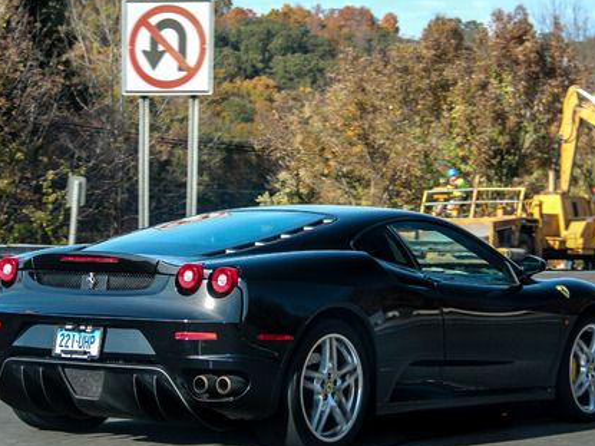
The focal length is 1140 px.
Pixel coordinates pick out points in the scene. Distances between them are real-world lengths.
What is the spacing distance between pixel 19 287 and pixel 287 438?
163 centimetres

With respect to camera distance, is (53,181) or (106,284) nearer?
(106,284)

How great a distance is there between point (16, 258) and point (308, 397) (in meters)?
1.78

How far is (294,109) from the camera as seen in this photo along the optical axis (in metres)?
45.9

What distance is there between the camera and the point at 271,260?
226 inches

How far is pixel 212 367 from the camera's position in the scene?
5.40 m

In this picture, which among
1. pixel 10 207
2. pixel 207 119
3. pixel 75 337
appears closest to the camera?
pixel 75 337

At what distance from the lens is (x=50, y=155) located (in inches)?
1626

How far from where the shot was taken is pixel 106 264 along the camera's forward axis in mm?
5802

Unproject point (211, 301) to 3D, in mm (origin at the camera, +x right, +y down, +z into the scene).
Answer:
(-413, 378, 5483)

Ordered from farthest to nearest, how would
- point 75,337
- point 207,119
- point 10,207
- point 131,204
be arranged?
1. point 207,119
2. point 131,204
3. point 10,207
4. point 75,337

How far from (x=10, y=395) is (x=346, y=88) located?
35.9 metres

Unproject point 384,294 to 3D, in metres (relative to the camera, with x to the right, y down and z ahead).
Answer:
(0.47, 0.39, 6.13)

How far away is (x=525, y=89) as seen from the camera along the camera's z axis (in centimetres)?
4404

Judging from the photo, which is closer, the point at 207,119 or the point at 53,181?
the point at 53,181

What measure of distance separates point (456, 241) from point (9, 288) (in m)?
2.67

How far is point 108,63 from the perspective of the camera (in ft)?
149

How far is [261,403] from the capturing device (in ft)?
18.0

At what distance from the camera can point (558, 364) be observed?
7.24 meters

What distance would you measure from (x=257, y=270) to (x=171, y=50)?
15.6 ft

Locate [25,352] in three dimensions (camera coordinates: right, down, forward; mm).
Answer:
(-1394, 661, 5861)

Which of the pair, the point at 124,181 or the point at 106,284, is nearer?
the point at 106,284

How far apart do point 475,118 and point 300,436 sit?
38553 mm
